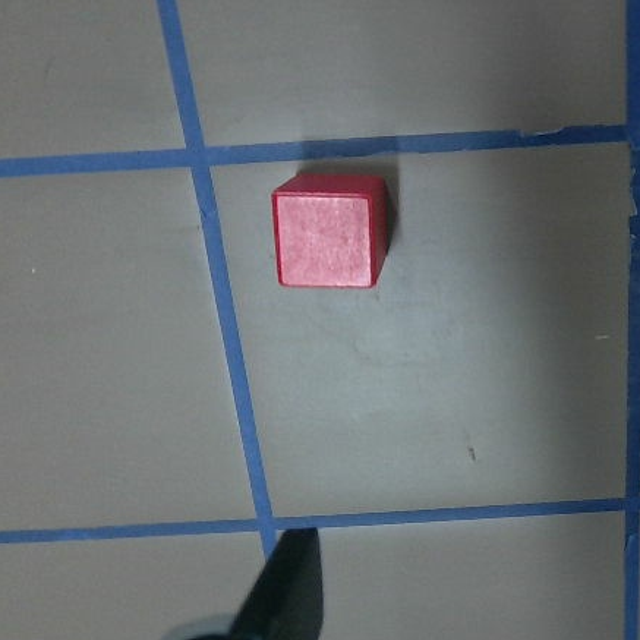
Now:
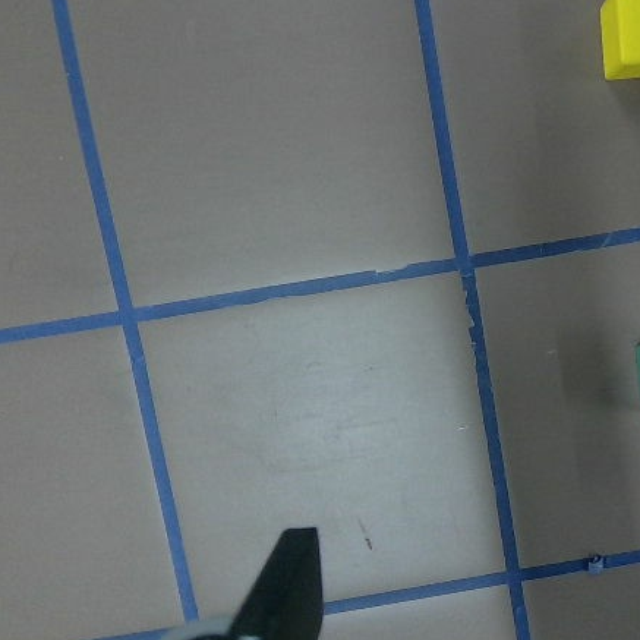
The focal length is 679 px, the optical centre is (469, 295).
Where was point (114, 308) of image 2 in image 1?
[181, 144]
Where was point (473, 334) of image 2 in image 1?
[633, 225]
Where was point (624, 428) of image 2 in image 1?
out of view
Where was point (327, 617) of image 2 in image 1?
[414, 525]
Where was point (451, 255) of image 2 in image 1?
[622, 121]
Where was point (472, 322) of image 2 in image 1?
[634, 210]
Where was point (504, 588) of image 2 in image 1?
[619, 514]
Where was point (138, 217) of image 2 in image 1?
[215, 24]
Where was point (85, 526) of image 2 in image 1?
[142, 403]
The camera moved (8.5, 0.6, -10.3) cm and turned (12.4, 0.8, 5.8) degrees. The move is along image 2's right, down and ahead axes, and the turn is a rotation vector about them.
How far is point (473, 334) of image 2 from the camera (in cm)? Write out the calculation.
Match in image 1: (633, 225)
Lens distortion: small
Without the rotation = (633, 225) rotated by (-12.4, -0.8, -5.8) degrees = (622, 357)
Shift in x = 622 - 473 = 149 px
Pixels from centre = 622 - 469 = 153 px
Depth = (focal length * move right - pixels from centre * move ahead) / shift = (679 * 8.5 - 153 * (-10.3)) / 149 = (5771.5 - (-1575.9)) / 149 = 7347.4 / 149 = 49.3 cm
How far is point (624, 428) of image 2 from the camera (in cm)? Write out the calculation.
Match in image 1: out of view, so can't triangulate
Estimated depth: about 50.2 cm
